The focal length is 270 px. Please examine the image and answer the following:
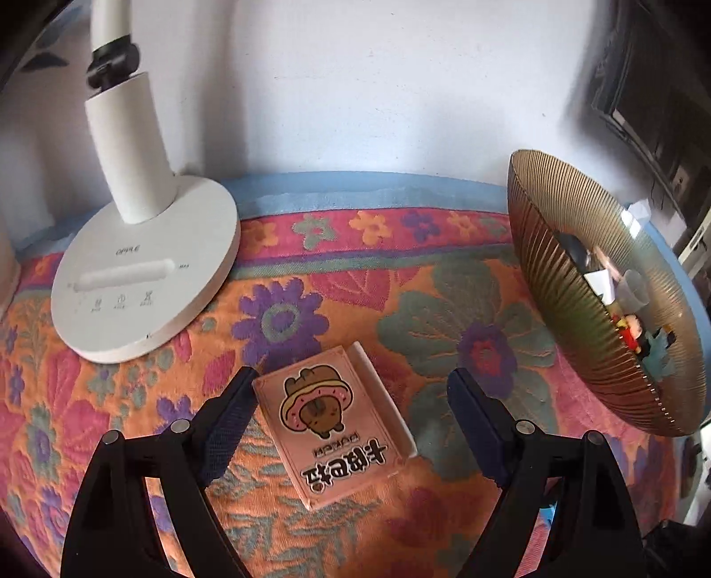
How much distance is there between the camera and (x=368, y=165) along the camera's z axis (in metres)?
0.251

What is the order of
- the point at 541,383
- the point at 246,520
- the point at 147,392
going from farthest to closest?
the point at 541,383
the point at 147,392
the point at 246,520

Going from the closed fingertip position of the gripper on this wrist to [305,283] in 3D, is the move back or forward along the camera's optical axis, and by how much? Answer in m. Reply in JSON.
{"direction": "forward", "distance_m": 0.019}

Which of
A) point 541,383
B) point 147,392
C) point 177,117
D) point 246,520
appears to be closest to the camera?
point 246,520

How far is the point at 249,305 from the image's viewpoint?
0.137 metres

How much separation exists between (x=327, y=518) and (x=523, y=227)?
6.56 inches

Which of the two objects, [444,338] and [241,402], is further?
[444,338]

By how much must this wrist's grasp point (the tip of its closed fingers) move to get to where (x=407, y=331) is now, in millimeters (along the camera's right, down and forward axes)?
(29, -17, 10)

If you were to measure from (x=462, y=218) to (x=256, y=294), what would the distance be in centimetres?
16.5

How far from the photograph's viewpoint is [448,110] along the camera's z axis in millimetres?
208

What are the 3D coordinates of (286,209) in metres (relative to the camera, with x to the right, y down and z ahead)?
(-0.046, -0.061, 0.181)

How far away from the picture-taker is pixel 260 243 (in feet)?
0.535

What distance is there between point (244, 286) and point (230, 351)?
0.040 metres

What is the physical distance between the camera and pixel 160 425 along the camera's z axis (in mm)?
92

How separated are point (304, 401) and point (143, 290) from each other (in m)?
0.105

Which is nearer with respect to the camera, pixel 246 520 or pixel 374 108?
pixel 246 520

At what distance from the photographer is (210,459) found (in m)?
0.062

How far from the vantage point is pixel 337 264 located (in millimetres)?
160

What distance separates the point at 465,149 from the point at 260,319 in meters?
0.266

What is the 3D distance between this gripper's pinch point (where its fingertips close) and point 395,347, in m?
0.024

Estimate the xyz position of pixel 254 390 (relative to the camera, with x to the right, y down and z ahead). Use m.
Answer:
(-0.041, 0.039, 0.104)

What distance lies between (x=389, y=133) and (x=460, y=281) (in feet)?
0.524

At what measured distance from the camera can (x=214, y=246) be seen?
0.138 meters

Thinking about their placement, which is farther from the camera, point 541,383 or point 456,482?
point 541,383

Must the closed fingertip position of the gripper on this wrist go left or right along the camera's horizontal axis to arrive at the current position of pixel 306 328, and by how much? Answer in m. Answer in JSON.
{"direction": "left", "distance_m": 0.022}

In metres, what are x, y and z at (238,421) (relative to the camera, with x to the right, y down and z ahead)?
(-0.041, 0.045, 0.086)

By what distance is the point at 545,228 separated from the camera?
9.9 centimetres
